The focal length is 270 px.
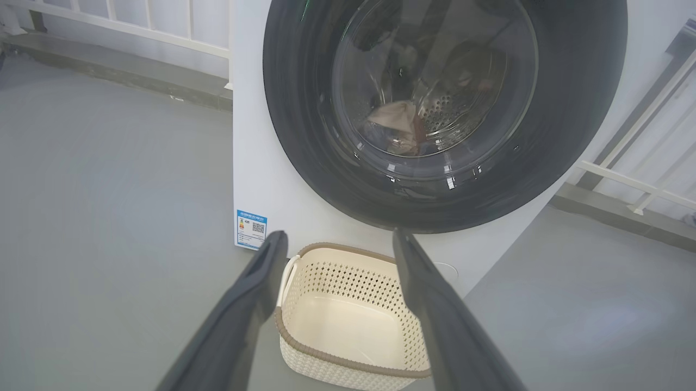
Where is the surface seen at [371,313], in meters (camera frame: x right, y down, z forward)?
(0.055, 0.269, 0.582)

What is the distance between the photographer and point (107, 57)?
3.557ft

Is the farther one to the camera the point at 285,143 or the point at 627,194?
the point at 627,194

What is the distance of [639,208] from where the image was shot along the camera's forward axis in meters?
1.38

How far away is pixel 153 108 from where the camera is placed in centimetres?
103.0

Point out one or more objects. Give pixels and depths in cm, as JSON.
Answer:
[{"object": "steel drum", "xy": [446, 112], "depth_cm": 48.0}]

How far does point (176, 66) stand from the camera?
116.7 cm

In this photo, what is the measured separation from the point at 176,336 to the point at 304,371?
0.753 feet

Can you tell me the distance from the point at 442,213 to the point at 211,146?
0.81 meters

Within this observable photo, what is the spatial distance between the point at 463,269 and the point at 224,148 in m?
0.83

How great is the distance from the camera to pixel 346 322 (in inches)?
21.76

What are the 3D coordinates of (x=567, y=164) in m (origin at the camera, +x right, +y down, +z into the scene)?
(0.323, -0.038, 0.378)

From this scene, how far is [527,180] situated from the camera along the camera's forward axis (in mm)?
403

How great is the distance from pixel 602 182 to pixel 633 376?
4.175 feet

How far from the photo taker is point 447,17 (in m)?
0.36

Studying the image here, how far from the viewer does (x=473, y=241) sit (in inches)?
21.07

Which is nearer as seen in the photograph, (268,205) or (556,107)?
(556,107)

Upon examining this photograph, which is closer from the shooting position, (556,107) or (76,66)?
(556,107)
